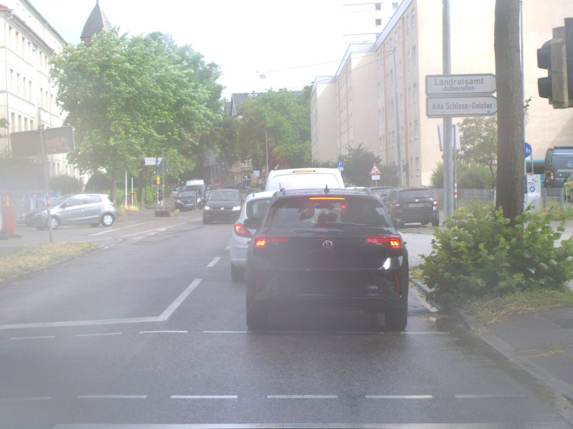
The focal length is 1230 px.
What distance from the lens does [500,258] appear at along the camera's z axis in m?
14.5

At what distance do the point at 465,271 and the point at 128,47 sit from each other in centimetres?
5633

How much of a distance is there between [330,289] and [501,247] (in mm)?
3255

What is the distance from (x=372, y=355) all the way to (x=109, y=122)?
6012 cm

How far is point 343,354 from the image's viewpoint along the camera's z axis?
1251cm

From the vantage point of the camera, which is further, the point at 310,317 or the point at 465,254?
the point at 465,254

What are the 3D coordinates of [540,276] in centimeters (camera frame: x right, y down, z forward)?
(310, 75, 1497)

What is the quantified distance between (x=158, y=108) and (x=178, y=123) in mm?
2456

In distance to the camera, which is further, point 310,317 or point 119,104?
point 119,104

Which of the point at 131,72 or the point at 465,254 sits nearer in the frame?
the point at 465,254

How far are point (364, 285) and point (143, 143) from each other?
57.1m

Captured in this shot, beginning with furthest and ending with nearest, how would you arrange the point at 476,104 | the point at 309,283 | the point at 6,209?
the point at 6,209 > the point at 476,104 > the point at 309,283

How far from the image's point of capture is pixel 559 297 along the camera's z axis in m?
14.5

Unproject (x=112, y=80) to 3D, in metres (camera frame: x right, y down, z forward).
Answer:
(-9.85, -7.51, 69.40)

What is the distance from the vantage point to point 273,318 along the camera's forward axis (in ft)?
42.3

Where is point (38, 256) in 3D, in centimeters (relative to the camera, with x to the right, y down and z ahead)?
(-560, 93, 2773)

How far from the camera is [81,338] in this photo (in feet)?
42.8

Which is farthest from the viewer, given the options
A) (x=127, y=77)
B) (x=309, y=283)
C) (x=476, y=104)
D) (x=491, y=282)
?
(x=127, y=77)

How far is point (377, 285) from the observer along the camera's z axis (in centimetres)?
1282

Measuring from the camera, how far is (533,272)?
14.9m

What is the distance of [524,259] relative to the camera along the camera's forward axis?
49.0 ft

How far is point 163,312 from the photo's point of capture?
15546 millimetres

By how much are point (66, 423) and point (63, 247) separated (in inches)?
907
